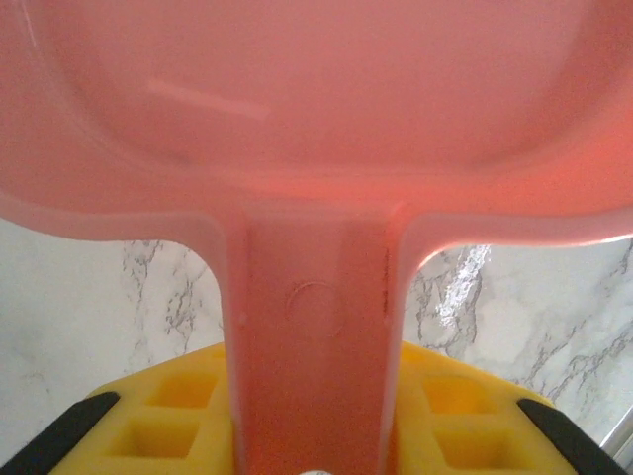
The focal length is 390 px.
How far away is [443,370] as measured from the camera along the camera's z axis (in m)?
0.071

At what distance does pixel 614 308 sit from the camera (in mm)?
162

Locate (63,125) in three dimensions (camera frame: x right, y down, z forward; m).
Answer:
(-0.050, -0.022, 0.077)

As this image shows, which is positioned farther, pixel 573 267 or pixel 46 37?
pixel 573 267

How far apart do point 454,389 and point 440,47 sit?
2.56 inches

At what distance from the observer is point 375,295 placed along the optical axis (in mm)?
56

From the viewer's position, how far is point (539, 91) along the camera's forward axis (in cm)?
7.7

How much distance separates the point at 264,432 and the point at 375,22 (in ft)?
0.255

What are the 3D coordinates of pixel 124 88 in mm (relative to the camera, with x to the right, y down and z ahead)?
(-41, -32, 83)

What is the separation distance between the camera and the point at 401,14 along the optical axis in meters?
0.074

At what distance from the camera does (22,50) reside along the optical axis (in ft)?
0.251

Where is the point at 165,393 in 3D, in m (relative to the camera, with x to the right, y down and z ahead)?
(-0.026, 0.027, 0.067)

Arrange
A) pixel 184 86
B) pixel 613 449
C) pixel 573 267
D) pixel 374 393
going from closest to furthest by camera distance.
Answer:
pixel 374 393 → pixel 184 86 → pixel 573 267 → pixel 613 449

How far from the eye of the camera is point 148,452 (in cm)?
6.0

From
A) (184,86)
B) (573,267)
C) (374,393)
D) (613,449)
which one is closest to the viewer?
(374,393)

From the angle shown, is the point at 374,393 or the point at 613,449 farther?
the point at 613,449

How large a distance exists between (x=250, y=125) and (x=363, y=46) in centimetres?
2.8

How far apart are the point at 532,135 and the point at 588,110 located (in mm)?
10

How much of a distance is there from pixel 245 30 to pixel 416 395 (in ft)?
0.248

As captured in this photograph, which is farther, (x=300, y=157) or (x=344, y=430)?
(x=300, y=157)

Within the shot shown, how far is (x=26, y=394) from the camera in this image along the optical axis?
20.2 cm

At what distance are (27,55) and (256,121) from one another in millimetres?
47

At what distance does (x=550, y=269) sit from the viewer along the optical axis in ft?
0.526
